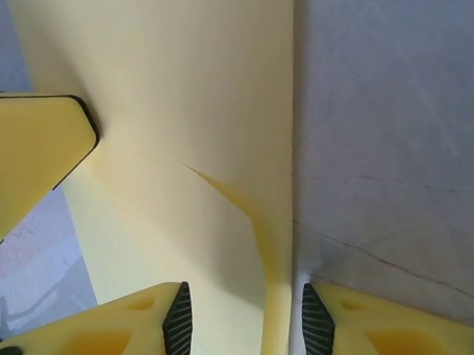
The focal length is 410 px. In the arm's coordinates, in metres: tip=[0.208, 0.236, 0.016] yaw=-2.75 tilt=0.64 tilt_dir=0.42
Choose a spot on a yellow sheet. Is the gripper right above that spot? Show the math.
Yellow sheet: pixel (152, 1)
Going straight down, the gripper lands at: (267, 281)
Error right in the image ≈ -0.028 m
Error up in the image ≈ 0.063 m
Image right, in the arm's axes = (cos(yaw), sin(yaw)) = (cos(-2.75), sin(-2.75)) = (-0.924, -0.382)
Image up, in the arm's axes = (-sin(yaw), cos(yaw)) = (0.382, -0.924)
Move = error right · image right + error up · image up = -0.028 · (-0.924, -0.382) + 0.063 · (0.382, -0.924) = (0.050, -0.048) m
Target = tip + move = (0.208, 0.236) + (0.050, -0.048) = (0.258, 0.188) m
Length of the move = √(0.050² + (-0.048)²) = 0.069 m
Lined up (within 0.02 m)? 0.069 ≥ 0.02, so no
